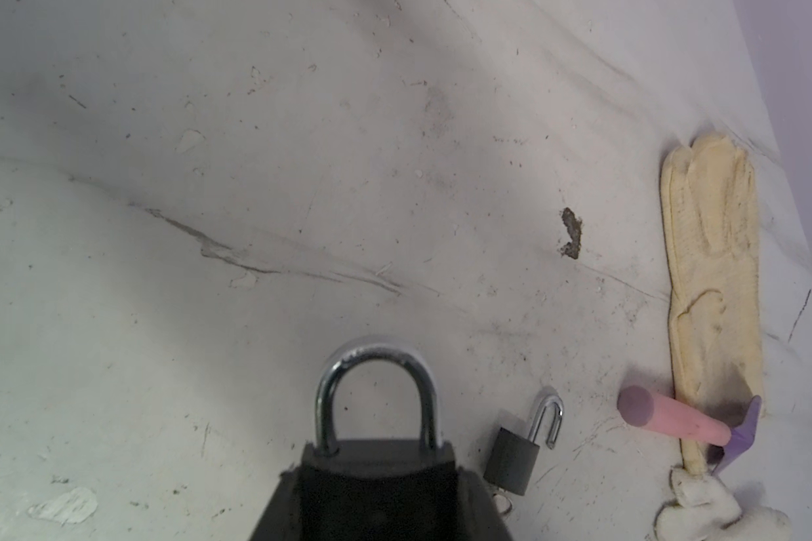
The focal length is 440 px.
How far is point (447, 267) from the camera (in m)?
0.23
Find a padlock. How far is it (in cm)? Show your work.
Pixel: (378, 486)
Edges: (300, 473), (456, 473)
Apparent span = 456 - 300 = 156 px
Physical span ≈ 3.1 cm
Depth = focal length · physical span / apparent span = 440 · 3.1 / 156 = 8.7 cm
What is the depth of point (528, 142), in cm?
26.2
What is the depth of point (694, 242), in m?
0.34
